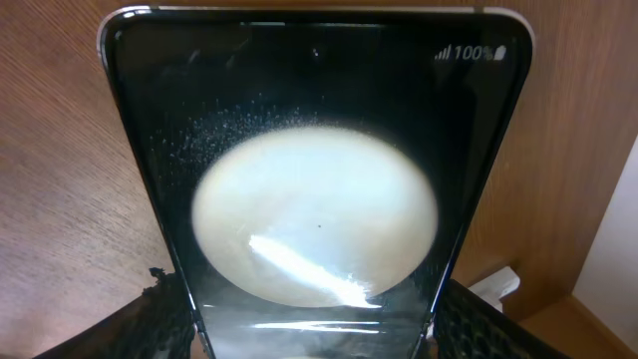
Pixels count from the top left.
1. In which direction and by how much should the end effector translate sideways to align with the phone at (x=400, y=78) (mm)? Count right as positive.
16
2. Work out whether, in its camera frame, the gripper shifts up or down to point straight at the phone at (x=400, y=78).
up
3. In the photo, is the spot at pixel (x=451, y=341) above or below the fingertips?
below
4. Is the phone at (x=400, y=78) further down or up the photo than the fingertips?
up
